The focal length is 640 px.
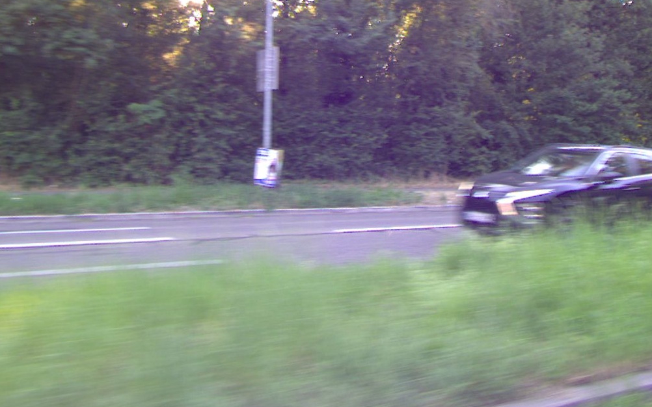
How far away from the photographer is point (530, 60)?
24714 millimetres

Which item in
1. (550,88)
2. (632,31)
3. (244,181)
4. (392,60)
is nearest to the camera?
(244,181)

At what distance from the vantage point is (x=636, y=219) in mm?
7221

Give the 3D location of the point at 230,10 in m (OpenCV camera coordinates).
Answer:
(-2.81, -5.46, 18.51)

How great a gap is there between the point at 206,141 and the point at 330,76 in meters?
4.65

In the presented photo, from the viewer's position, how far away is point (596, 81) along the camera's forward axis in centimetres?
2946

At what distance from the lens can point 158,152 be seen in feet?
58.8

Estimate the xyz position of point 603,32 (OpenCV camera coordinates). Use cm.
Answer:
(1215, -721, 2733)

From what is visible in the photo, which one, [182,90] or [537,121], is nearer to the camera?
[182,90]

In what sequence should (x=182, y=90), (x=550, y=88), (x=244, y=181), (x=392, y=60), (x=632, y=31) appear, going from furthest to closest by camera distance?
(x=632, y=31), (x=550, y=88), (x=392, y=60), (x=182, y=90), (x=244, y=181)

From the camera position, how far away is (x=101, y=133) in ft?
57.8

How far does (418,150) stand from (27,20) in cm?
1342

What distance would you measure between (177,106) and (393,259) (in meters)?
13.2

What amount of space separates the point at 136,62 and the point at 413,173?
404 inches

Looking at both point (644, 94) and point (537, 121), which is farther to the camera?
point (644, 94)

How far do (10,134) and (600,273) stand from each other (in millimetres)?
15174

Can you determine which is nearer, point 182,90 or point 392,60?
point 182,90

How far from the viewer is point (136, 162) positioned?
1799 centimetres

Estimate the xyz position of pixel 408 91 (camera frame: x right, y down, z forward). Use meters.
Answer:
(2.87, -3.75, 22.05)

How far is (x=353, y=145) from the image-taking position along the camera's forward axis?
21.9 m

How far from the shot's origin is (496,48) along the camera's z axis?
2600 centimetres

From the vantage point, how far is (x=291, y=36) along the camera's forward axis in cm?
1803

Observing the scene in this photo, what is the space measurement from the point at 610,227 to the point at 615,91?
808 inches
